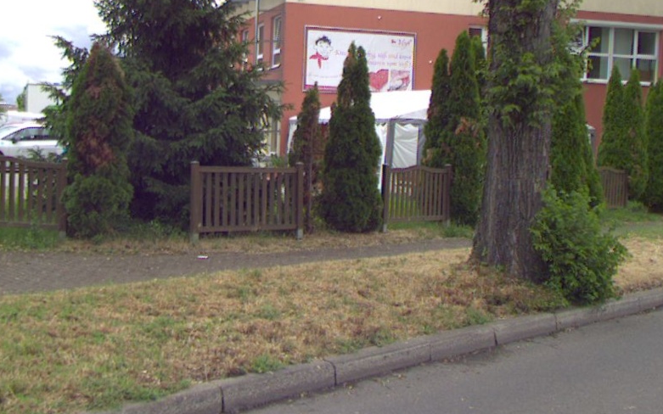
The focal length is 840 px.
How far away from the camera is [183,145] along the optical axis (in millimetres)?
12306

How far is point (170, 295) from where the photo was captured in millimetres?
7069

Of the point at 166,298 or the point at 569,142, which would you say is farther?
the point at 569,142

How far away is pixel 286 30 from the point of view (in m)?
28.8

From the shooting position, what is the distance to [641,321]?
897 cm

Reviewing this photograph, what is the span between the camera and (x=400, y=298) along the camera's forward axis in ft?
25.4

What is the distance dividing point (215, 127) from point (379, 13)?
18871 mm

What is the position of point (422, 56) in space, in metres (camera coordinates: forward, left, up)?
(30.71, -3.13, 5.16)

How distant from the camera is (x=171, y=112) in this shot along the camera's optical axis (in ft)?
42.3

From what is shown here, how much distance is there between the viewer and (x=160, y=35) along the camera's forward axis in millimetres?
13480

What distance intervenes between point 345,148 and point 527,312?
20.5 ft

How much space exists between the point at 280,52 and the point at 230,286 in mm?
21964

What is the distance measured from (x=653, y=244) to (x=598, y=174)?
20.1 ft

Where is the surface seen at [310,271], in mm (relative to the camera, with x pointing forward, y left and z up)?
(8763, 236, -629)

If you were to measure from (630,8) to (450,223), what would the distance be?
60.3ft

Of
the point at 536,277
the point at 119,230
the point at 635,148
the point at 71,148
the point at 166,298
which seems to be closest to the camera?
the point at 166,298

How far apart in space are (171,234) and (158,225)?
70 cm

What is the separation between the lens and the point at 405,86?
100 feet

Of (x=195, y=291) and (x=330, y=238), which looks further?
(x=330, y=238)

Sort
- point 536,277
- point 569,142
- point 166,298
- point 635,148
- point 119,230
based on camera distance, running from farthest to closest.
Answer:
point 635,148, point 569,142, point 119,230, point 536,277, point 166,298

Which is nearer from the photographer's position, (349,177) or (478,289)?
(478,289)

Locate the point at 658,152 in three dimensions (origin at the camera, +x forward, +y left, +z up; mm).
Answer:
(22950, -8065, 1369)

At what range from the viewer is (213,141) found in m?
12.5
